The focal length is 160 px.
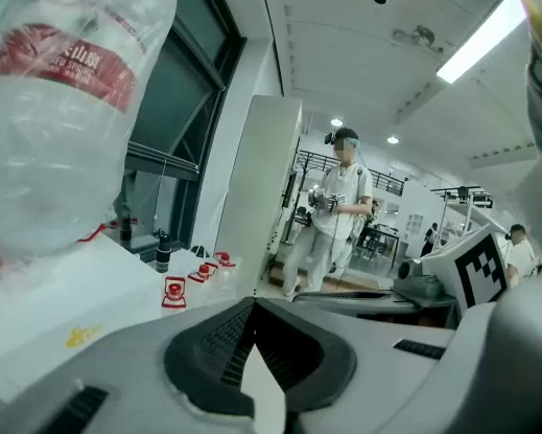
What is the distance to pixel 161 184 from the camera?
4.129 ft

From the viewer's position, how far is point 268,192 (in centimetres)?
117.7

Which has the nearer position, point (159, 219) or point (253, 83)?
point (253, 83)

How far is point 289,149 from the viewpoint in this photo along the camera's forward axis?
1133 millimetres

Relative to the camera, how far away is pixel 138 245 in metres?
0.95

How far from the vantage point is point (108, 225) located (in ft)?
3.00

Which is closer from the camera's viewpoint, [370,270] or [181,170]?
[181,170]

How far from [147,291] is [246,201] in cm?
103.5

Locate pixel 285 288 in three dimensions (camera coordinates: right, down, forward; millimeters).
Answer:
(176, 801, 1694)

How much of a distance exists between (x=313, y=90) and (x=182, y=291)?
117.11 inches

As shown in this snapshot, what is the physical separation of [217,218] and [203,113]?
90.5 cm

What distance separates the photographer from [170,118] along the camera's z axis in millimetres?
924

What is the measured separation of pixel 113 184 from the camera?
0.548ft

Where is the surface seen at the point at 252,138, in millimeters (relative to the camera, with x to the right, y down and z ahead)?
(-138, -618, 1161)

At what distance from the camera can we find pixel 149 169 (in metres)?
0.74

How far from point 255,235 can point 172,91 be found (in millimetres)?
1234

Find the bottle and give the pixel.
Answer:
(53, 113)

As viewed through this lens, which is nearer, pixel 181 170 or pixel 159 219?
pixel 181 170
